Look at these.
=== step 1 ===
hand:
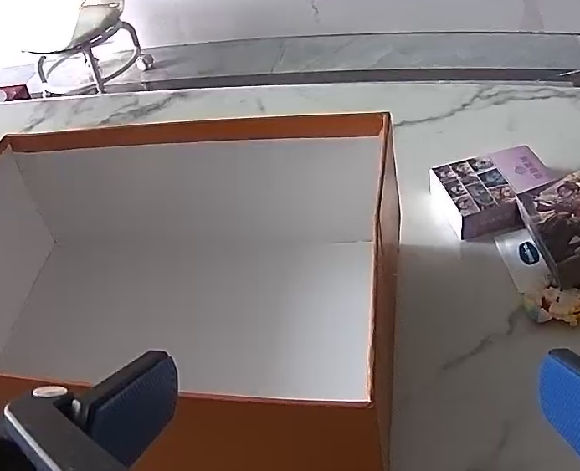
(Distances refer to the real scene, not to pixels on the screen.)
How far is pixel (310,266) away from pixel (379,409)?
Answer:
About 19.7 centimetres apart.
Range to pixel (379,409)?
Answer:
Maybe 26.1 centimetres.
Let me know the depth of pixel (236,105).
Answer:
Maybe 63.8 centimetres.
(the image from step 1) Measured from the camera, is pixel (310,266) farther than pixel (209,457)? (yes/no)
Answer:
Yes.
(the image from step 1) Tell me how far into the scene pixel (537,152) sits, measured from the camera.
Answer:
Somewhere near 51.1 centimetres.
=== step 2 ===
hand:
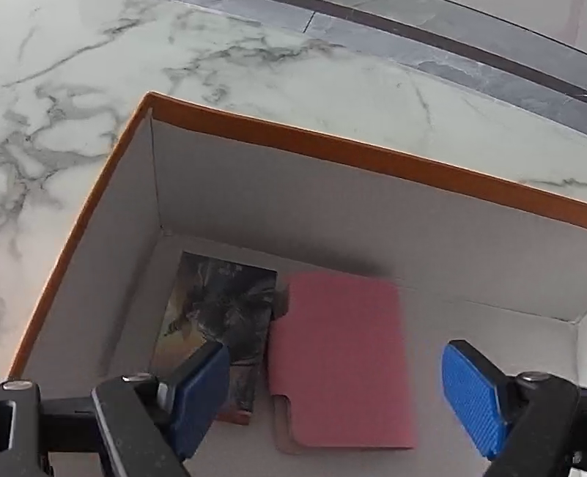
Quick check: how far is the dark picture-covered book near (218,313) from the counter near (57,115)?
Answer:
Estimated: 22.0 centimetres.
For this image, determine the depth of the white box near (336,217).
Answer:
The camera is 29.2 centimetres from the white box near (336,217).
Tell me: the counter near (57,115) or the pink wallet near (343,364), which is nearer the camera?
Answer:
The pink wallet is closer to the camera.
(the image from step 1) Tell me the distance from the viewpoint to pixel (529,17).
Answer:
146.4 centimetres, roughly.
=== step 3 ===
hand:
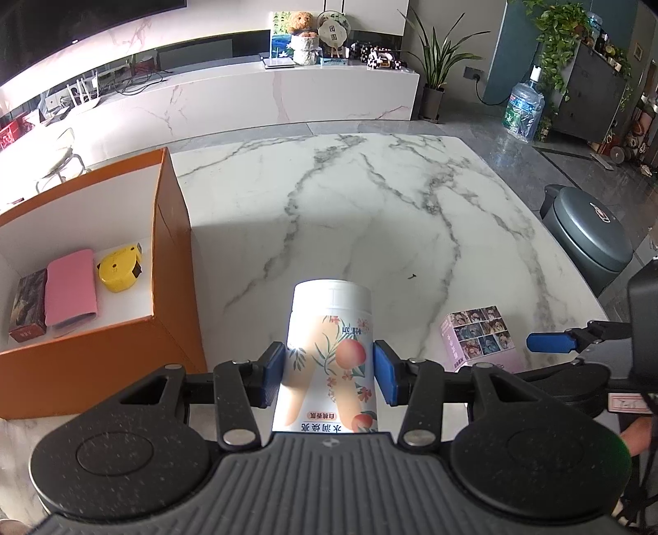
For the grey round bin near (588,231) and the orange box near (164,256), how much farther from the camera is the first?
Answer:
By about 25.4 centimetres.
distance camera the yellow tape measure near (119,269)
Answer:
Somewhere near 27.5 centimetres.
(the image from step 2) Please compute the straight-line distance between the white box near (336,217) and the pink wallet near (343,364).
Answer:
7.9 centimetres or so.
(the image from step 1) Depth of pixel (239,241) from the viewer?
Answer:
Close to 48.0 centimetres.
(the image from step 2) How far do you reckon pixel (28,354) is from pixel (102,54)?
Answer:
roughly 33.3 centimetres
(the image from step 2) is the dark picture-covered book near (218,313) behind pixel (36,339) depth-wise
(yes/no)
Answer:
Yes.
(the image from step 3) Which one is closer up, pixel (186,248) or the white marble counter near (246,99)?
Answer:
Pixel (186,248) is the nearer one.
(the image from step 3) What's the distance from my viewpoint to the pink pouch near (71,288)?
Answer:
It's 25.3 centimetres away.
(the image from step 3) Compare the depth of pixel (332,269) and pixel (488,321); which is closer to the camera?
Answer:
I'd say pixel (488,321).
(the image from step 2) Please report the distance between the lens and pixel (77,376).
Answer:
I'd say 23.5 centimetres.
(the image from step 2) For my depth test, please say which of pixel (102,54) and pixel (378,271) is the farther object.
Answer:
My answer is pixel (102,54).
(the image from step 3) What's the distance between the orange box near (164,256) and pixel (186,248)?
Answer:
Somewhere around 10.0 centimetres.
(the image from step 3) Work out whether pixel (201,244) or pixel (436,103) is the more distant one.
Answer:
Looks like pixel (436,103).
